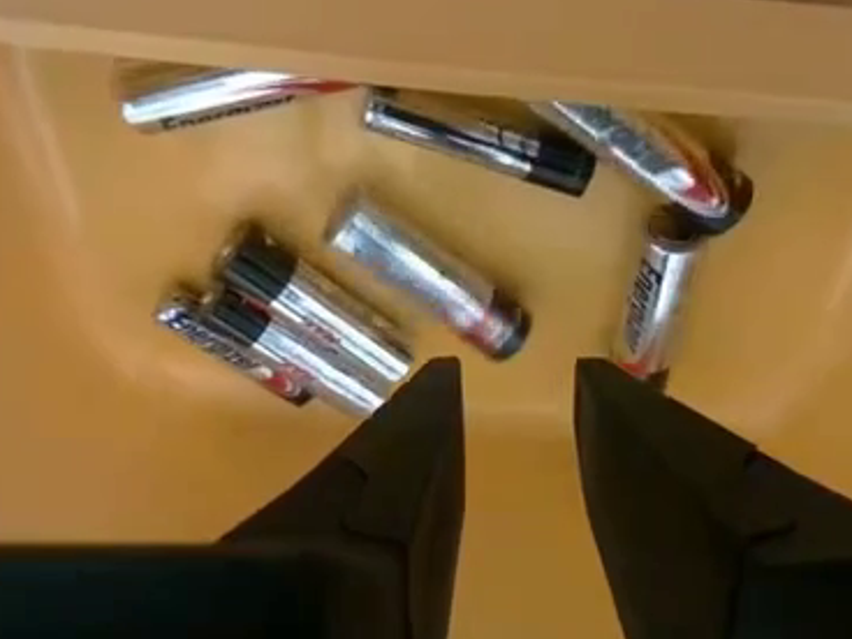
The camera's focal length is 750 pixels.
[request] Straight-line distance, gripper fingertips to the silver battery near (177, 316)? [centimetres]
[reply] 9.6 centimeters
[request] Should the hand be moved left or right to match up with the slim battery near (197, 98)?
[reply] Left
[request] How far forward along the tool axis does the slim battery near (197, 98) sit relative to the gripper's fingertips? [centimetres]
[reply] 3.8 centimeters
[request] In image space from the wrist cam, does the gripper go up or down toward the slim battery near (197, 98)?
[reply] Up
